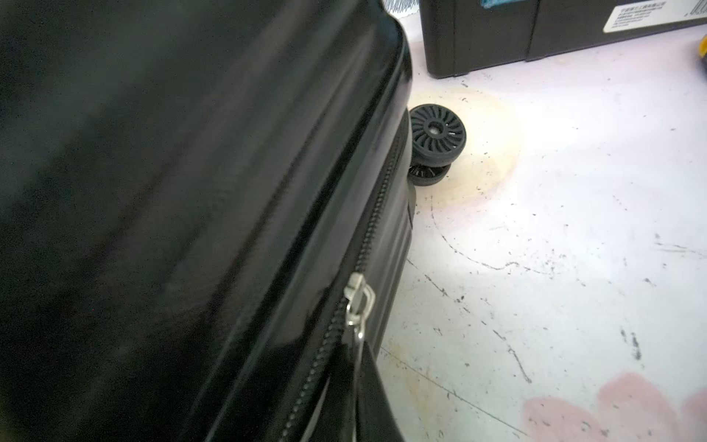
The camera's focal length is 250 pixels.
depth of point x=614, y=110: 204 millimetres
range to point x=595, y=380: 133 millimetres
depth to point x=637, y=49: 223 millimetres
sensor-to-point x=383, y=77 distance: 94 millimetres
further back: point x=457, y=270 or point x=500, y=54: Point x=500, y=54
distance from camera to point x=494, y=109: 241 millimetres
